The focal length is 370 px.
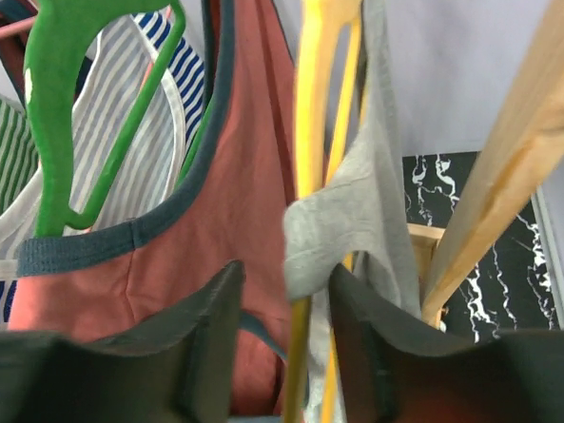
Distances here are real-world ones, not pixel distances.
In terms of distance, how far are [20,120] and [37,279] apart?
1.243ft

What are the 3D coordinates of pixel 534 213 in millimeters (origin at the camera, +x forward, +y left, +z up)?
(547, -380, -3)

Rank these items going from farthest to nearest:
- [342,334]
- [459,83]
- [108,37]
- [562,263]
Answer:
[562,263] → [459,83] → [108,37] → [342,334]

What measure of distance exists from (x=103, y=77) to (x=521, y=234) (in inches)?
22.44

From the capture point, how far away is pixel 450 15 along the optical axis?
0.382 metres

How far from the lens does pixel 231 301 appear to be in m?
0.115

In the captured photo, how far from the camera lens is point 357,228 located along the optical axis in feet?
0.467

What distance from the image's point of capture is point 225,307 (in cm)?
10.4

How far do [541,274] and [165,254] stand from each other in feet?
1.737

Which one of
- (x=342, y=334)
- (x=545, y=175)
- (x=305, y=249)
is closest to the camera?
(x=342, y=334)

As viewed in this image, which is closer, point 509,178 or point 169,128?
point 509,178

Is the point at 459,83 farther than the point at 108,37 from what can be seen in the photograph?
Yes

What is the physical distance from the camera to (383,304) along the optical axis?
95 millimetres

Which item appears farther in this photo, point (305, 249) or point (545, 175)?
point (545, 175)

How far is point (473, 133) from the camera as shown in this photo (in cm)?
56.4

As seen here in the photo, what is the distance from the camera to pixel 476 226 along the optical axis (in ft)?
0.649

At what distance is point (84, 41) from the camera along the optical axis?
170mm

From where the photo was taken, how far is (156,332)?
0.077 metres

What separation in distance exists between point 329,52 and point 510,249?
531 millimetres

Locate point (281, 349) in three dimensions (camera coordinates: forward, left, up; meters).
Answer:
(0.372, 0.001, -0.139)

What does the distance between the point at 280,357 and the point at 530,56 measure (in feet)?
1.095

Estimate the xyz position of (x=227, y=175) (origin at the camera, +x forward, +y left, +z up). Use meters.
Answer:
(0.278, 0.040, 0.027)

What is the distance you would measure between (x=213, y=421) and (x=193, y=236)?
0.165 meters
